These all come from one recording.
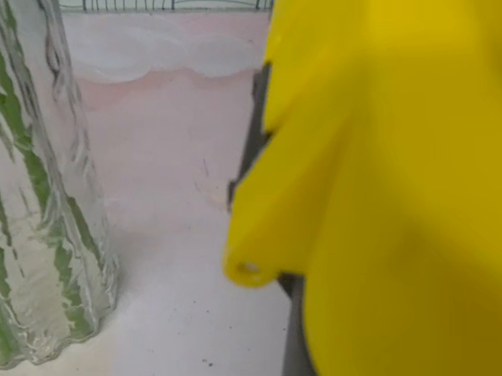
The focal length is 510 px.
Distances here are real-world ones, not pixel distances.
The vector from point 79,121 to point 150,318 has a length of 9cm.
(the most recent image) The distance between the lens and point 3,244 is 15cm.
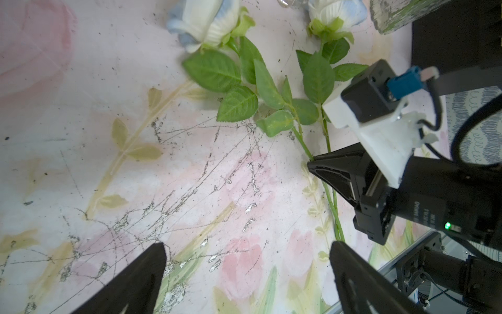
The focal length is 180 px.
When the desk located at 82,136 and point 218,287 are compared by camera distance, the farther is point 218,287.
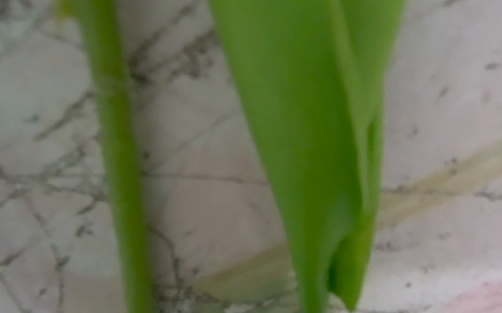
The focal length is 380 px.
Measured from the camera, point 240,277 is 8cm away.
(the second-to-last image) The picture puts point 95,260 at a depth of 16cm.
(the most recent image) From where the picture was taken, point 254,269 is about 8cm away.
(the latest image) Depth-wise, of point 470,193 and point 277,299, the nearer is point 470,193.
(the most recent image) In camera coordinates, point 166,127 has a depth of 7cm.
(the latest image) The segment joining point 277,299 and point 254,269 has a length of 1cm.
